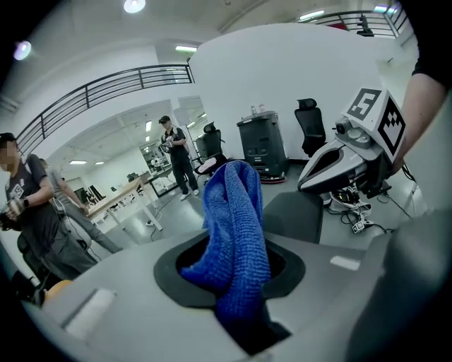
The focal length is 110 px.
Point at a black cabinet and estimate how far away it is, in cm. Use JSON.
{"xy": [260, 146], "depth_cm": 146.5}
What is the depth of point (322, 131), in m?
1.240
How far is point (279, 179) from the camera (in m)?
1.552
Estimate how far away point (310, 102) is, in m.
1.167
